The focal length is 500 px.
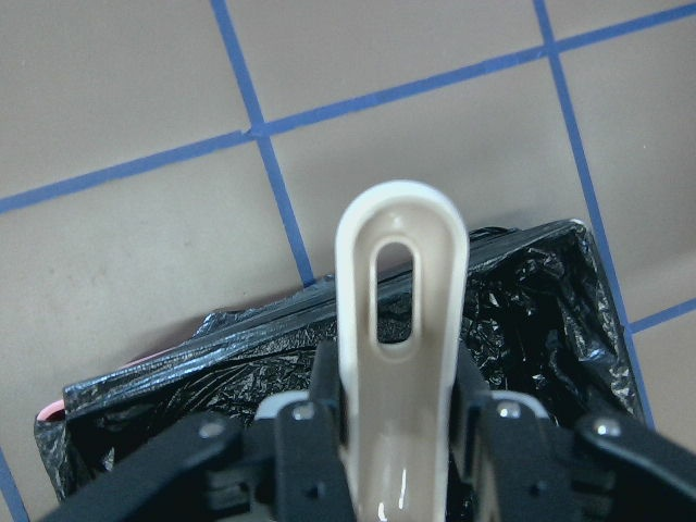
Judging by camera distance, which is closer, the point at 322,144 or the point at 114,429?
the point at 114,429

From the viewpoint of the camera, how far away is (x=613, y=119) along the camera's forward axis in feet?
1.469

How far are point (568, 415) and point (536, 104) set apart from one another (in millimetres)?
257

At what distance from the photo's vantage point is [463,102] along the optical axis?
424 mm

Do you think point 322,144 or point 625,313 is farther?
point 625,313

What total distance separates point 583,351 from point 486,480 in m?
0.275

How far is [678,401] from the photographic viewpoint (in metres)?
0.465

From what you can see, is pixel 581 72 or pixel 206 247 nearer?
pixel 206 247

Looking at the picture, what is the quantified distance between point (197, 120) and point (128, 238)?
4.13 inches

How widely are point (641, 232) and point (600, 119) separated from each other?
108mm

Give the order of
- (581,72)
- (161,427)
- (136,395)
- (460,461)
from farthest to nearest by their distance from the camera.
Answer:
(581,72), (161,427), (136,395), (460,461)

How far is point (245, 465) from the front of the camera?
0.339 feet

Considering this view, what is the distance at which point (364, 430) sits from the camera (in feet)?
0.535

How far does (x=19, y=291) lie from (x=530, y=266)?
1.206 ft

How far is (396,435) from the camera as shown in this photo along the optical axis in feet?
0.541

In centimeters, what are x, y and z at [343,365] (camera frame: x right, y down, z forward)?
(-0.3, 2.9, 13.5)

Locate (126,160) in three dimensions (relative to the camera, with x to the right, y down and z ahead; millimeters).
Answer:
(-171, -75, 380)

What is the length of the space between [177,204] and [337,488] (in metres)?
0.341

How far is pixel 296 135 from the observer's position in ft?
1.315

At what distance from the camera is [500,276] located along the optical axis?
35.0cm

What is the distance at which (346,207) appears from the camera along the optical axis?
41.0 centimetres

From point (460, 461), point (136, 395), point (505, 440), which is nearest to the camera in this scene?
point (505, 440)

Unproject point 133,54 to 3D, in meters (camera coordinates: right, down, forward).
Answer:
(-0.166, -0.155, 0.379)
